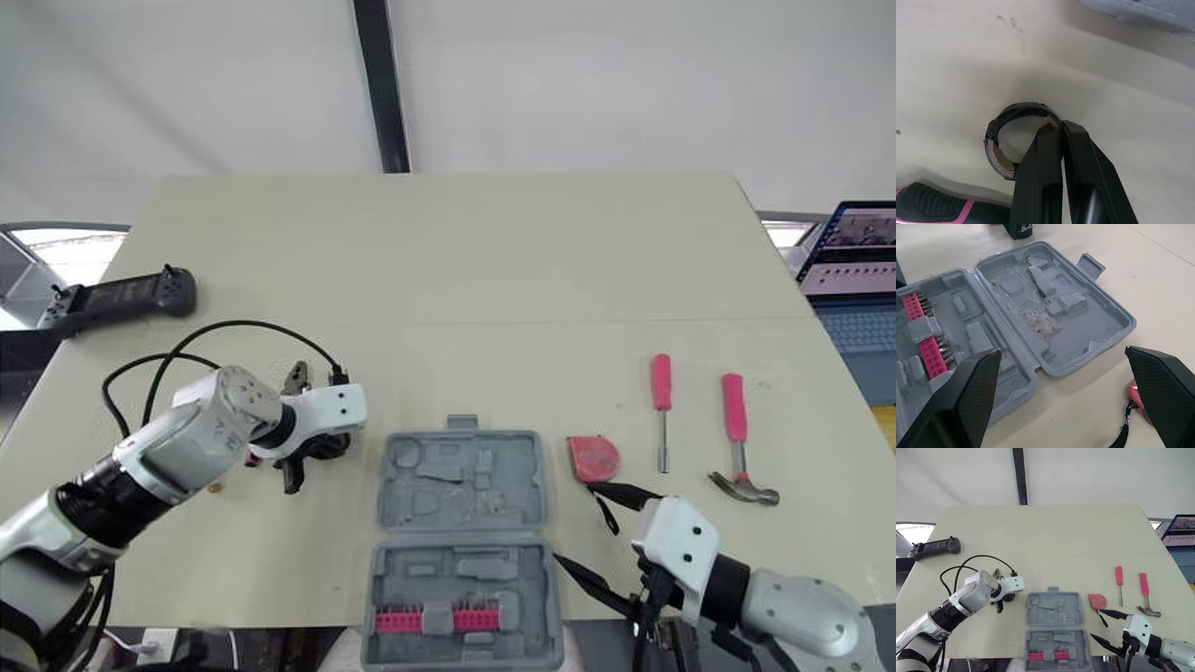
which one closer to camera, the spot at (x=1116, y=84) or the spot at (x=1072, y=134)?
the spot at (x=1072, y=134)

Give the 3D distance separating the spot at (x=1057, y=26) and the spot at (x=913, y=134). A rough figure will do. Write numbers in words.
eleven centimetres

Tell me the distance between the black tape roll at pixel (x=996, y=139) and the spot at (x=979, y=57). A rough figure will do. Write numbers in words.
five centimetres

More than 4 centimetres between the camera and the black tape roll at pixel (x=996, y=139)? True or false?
true

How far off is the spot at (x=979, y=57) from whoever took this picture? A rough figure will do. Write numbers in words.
ten centimetres

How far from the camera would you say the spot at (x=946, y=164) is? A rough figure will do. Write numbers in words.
twelve centimetres

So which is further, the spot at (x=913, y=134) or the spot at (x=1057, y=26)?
the spot at (x=913, y=134)

